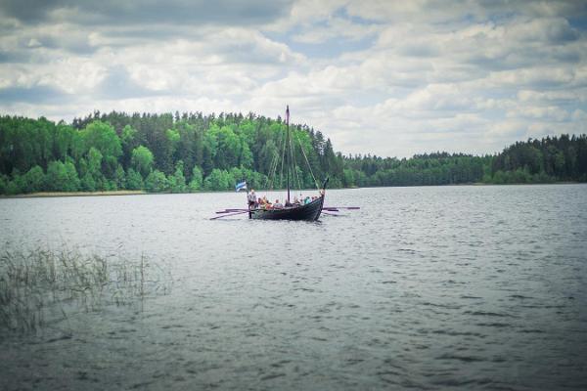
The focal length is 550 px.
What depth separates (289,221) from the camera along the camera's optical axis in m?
58.1

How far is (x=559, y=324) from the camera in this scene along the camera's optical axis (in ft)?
51.5

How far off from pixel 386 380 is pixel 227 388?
11.0 feet

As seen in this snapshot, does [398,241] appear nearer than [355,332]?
No

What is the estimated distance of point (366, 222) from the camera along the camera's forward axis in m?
57.8

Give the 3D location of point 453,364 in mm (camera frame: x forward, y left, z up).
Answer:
(12508, -3631, -3831)

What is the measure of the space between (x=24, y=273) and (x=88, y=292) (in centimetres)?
451

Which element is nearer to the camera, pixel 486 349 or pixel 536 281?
pixel 486 349

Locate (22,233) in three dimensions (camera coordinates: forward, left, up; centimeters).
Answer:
(4669, 2292, -319)

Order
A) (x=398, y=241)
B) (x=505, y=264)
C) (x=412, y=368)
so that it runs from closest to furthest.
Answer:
(x=412, y=368), (x=505, y=264), (x=398, y=241)

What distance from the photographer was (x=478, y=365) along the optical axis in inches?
490

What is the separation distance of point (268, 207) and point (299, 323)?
40.1 meters

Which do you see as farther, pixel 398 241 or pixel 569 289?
pixel 398 241

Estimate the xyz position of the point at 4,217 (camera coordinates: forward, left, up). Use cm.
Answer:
(6794, 3565, -271)

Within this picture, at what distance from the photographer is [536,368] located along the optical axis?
12.2 meters

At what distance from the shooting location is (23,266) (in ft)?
86.9

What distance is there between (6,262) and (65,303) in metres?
10.7

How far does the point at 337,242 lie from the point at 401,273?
1334cm

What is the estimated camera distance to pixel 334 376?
11883mm

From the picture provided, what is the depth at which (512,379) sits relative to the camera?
11570 mm

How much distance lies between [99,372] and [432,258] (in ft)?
69.1

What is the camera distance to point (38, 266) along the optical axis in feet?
80.0

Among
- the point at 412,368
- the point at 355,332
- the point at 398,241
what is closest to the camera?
the point at 412,368
